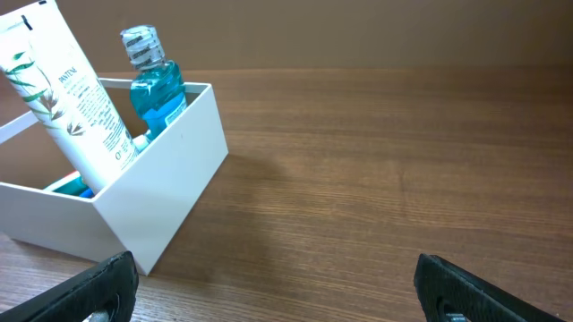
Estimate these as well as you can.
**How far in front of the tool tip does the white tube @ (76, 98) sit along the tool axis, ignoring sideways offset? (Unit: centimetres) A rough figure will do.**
12cm more.

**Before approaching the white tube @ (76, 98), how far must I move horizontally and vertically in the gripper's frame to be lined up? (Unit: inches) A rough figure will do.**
It's 6in left and 1in up.

